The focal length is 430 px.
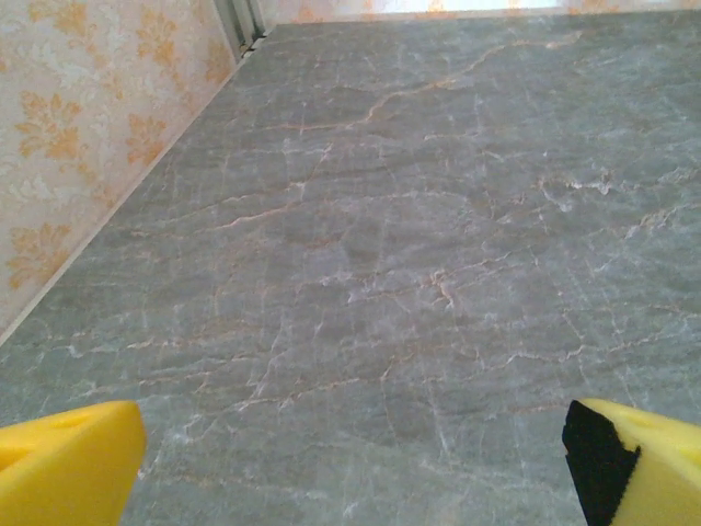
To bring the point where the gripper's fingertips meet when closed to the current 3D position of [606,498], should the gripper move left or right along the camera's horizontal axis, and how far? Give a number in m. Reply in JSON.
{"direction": "right", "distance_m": 0.047}

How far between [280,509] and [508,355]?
10.9cm

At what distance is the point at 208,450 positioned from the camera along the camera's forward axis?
17.8 cm

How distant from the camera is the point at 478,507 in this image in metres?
0.15

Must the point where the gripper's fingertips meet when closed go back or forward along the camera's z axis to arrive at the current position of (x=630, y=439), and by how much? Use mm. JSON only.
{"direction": "back", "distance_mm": 22}

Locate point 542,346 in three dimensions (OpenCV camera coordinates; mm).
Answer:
(83, 35, 181)

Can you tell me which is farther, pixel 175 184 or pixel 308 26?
pixel 308 26

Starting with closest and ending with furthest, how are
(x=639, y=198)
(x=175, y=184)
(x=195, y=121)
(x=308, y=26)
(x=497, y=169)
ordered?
(x=639, y=198) → (x=497, y=169) → (x=175, y=184) → (x=195, y=121) → (x=308, y=26)

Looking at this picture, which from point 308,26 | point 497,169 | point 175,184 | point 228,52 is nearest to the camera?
point 497,169

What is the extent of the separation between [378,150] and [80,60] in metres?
0.24

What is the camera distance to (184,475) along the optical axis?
0.568ft

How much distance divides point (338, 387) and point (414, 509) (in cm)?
5.5

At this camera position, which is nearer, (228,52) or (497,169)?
(497,169)

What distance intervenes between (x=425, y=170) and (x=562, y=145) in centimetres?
8.4

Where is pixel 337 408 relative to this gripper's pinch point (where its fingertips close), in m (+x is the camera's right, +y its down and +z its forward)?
(-0.004, 0.026, 0.087)

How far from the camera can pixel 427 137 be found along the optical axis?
285 millimetres

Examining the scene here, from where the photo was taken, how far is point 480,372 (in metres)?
0.18

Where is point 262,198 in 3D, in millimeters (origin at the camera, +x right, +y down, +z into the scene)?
(-53, -41, 273)

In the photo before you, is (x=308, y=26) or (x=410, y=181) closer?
(x=410, y=181)

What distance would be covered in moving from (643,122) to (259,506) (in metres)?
0.29

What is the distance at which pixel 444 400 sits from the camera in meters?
0.17

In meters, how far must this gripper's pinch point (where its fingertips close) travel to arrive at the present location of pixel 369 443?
0.08

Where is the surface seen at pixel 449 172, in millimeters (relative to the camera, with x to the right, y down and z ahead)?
(63, -55, 260)

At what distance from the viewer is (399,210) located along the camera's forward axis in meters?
0.25

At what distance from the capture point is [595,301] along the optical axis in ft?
0.62

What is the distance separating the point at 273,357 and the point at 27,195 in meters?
0.23

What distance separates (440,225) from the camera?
9.25 inches
